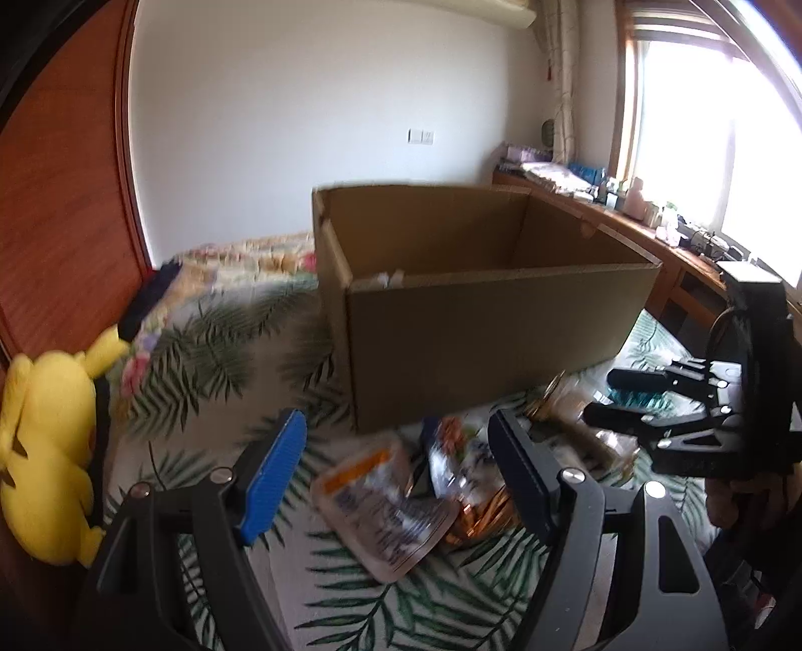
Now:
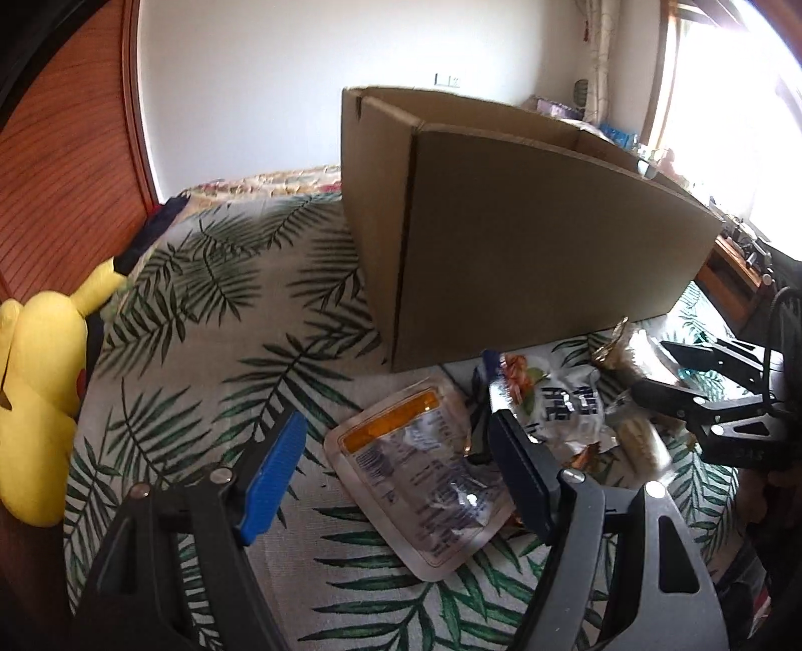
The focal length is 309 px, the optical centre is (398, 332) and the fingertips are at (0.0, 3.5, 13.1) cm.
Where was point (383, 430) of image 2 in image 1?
[350, 478]
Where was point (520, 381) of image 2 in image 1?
[454, 438]
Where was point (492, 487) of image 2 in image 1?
[430, 515]
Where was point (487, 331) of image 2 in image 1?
[433, 398]
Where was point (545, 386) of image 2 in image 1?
[475, 440]
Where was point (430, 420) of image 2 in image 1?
[383, 470]
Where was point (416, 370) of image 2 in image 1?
[375, 433]
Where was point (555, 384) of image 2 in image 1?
[482, 440]
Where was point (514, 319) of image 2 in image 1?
[457, 387]
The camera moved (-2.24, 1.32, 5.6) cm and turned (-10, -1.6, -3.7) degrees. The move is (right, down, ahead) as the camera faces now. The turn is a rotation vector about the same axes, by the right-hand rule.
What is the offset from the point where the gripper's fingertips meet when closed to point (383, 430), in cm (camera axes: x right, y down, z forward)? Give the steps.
In image 1: (350, 478)
Lens distortion: too large to triangulate
Depth ≈ 13.1 cm
Right of the camera ≈ -0.7 cm
Down from the camera ≈ 4.3 cm
Offset = (right, down, depth) − fingertips = (-0.7, 4.3, 13.1) − (0.0, 3.5, 13.1) = (-0.7, 0.8, 0.0) cm
Would closing now pinch that exact spot? yes
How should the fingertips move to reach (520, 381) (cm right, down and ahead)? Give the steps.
In image 1: (454, 438)
Lens distortion: small
Without the rotation = (454, 438) rotated by (10, 1.6, 3.7) degrees = (455, 384)
Parallax in x = 455 − 520 = -65 px
Pixels from centre = 455 − 398 = 57 px
Depth = (focal length × move right − pixels from centre × move ahead) / parallax = (309 × (-2.24) − 57 × 5.6) / (-65) = (-692.16 − 319.2) / (-65) = -1011.36 / (-65) = 15.6 cm
Right of the camera ≈ 6.5 cm
Down from the camera ≈ 2.6 cm
Offset = (right, down, depth) − fingertips = (6.5, 2.6, 15.6) − (0.0, 3.5, 13.1) = (6.5, -0.9, 2.5) cm
Would closing now pinch that exact spot? no
